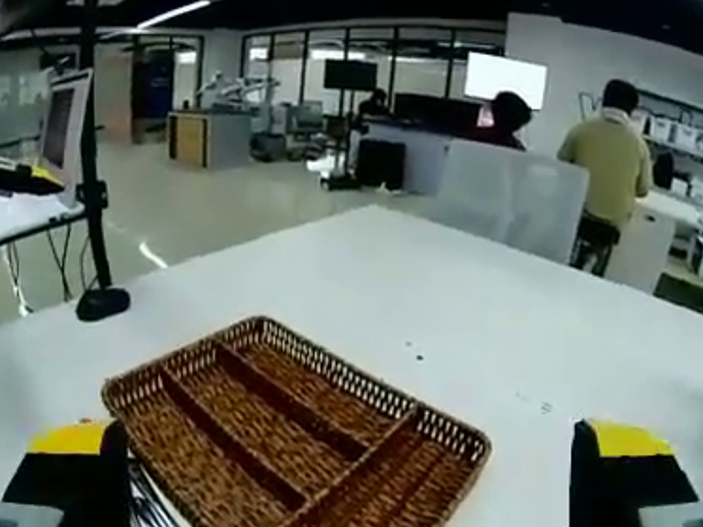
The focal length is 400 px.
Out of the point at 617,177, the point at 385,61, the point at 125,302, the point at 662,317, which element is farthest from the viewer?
the point at 385,61

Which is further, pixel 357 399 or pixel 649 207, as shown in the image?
pixel 649 207

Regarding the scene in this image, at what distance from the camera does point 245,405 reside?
1.438 ft

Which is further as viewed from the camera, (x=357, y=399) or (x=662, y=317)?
(x=662, y=317)

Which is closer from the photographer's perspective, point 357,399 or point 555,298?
point 357,399

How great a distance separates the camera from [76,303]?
1.893ft

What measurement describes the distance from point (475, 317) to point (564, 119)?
4473 mm

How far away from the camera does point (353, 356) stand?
558 millimetres

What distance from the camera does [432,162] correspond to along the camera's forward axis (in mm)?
4384

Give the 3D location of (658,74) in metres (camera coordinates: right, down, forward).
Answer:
(3.598, -2.178, 3.202)

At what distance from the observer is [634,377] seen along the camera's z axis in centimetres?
53.3

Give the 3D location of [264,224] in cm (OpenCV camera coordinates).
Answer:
(-73.6, -33.0, 332.8)

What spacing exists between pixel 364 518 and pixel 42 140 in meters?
0.991

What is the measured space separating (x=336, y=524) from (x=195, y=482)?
0.145 metres

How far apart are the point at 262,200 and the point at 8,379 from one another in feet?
12.076

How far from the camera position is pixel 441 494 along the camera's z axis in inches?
13.63

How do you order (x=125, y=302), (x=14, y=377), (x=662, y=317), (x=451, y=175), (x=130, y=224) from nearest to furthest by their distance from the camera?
(x=14, y=377) < (x=125, y=302) < (x=662, y=317) < (x=451, y=175) < (x=130, y=224)

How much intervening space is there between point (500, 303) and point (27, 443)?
797 millimetres

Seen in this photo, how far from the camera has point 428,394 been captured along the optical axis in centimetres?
49.7

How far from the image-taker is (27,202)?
594 mm

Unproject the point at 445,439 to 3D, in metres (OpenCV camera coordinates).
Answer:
(0.105, 0.195, 0.402)

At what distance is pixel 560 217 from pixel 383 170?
3.783m

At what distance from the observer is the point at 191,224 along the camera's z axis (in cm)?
316.4
